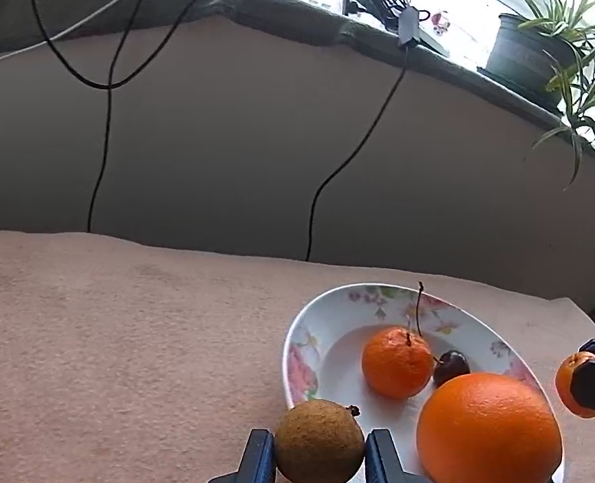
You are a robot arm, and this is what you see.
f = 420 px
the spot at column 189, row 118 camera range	15.1 in
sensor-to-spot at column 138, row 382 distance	7.7 in
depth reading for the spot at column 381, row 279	13.6 in
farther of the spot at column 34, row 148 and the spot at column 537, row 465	the spot at column 34, row 148
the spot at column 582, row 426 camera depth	10.2 in
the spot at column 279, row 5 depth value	13.9 in
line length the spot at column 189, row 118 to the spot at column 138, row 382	10.5 in
